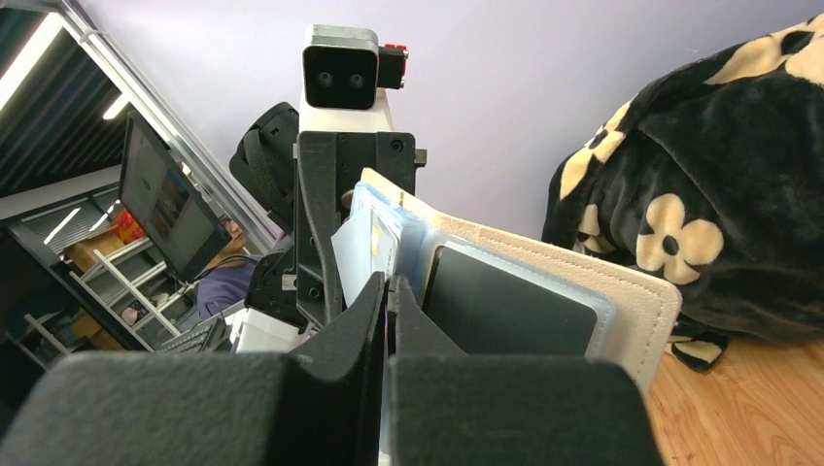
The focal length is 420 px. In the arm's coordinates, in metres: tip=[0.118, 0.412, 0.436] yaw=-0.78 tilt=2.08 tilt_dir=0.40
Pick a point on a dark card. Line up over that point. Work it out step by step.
Dark card: at (510, 311)
Where the gripper would land: (391, 285)
Offset right in the picture ≈ 0.031 m
Offset up in the picture ≈ -0.030 m
Picture right, in the arm's axes = (cos(yaw), sin(yaw)) = (cos(-0.78), sin(-0.78)) = (0.711, -0.703)
Picture up, in the arm's axes = (-sin(yaw), cos(yaw)) = (0.703, 0.711)
Move = offset right × picture right + offset up × picture up = 0.031 × (0.711, -0.703) + (-0.030) × (0.703, 0.711) = (0.001, -0.043) m
Goal = tip + move = (0.118, 0.412) + (0.001, -0.043) = (0.119, 0.369) m
Distance to move = √(0.001² + (-0.043)²) = 0.043 m
Lined up to begin with (within 0.02 m)? 0.043 ≥ 0.02, so no
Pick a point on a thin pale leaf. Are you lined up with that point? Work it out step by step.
Thin pale leaf: at (363, 243)
Where the gripper would land: (391, 285)
Offset right in the picture ≈ -0.005 m
Offset up in the picture ≈ 0.022 m
Picture right, in the arm's axes = (cos(yaw), sin(yaw)) = (cos(-0.78), sin(-0.78)) = (0.711, -0.703)
Picture up, in the arm's axes = (-sin(yaw), cos(yaw)) = (0.703, 0.711)
Move = offset right × picture right + offset up × picture up = -0.005 × (0.711, -0.703) + 0.022 × (0.703, 0.711) = (0.012, 0.019) m
Goal = tip + move = (0.118, 0.412) + (0.012, 0.019) = (0.130, 0.431) m
Distance to move = √(0.012² + 0.019²) = 0.022 m
Lined up (within 0.02 m)? 0.022 ≥ 0.02, so no
